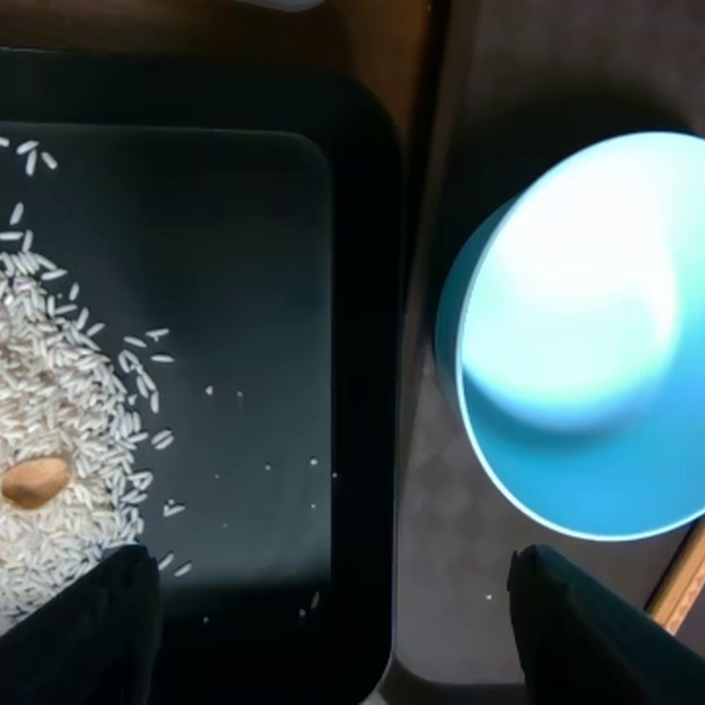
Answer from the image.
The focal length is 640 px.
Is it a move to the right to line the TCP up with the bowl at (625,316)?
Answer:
Yep.
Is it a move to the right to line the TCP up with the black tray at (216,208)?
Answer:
Nope.
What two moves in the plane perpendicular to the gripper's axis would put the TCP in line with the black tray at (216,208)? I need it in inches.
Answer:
Shift 1.4 in left and 1.0 in up.
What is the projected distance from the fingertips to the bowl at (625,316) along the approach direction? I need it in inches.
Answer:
Roughly 5.7 in.
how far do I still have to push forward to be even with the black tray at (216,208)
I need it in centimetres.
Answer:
12.4 cm along the approach axis.
